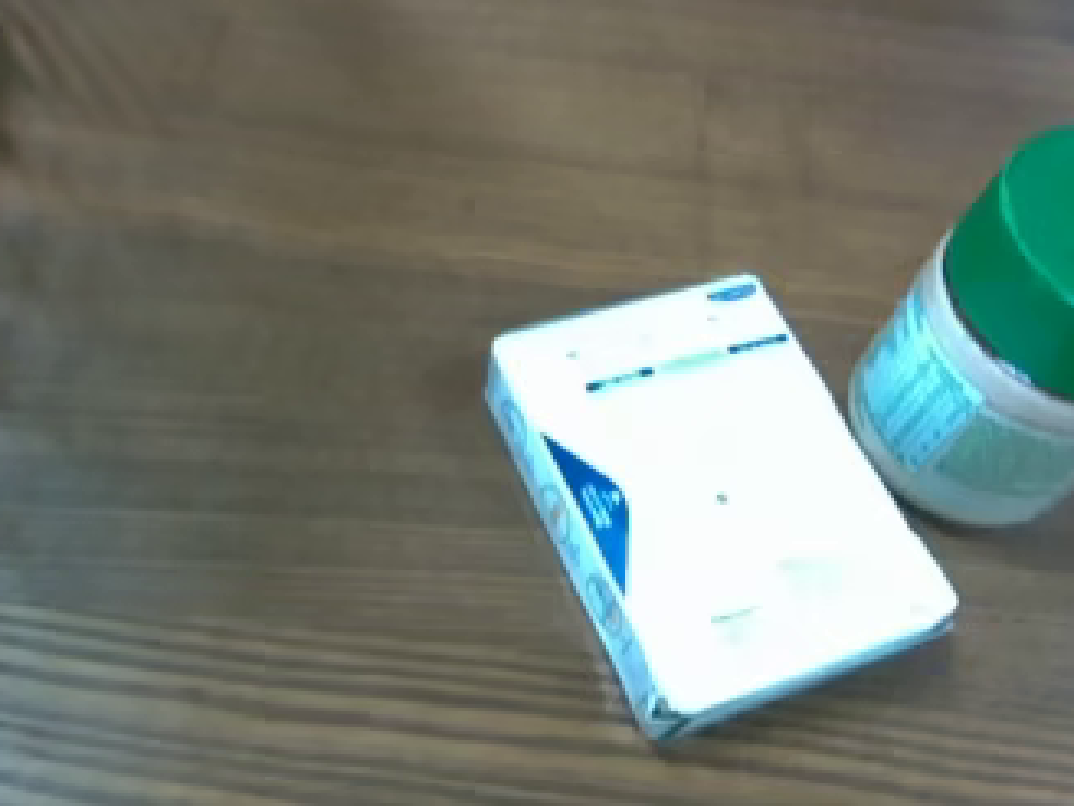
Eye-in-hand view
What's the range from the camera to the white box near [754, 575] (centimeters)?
Around 25.2 centimeters.
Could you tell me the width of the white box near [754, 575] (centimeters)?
Around 8.1 centimeters across.
